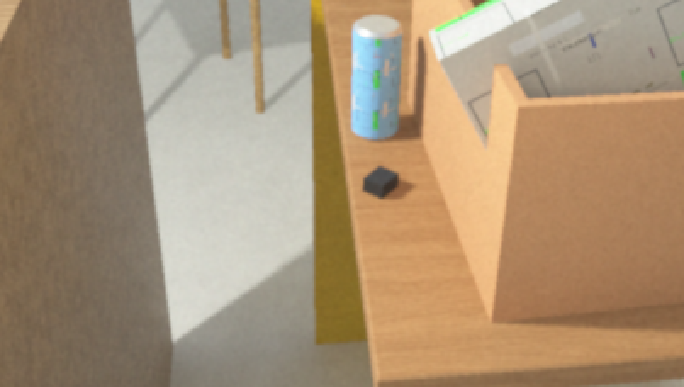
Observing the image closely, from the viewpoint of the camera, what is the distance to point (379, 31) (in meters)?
1.01

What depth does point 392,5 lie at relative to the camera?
1390mm

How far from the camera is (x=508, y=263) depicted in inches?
31.31

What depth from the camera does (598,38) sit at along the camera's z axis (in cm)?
75.4

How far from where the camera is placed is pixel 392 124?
3.523ft

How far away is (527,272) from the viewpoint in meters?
0.80

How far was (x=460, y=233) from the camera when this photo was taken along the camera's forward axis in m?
0.92

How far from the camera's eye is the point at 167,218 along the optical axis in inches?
98.80
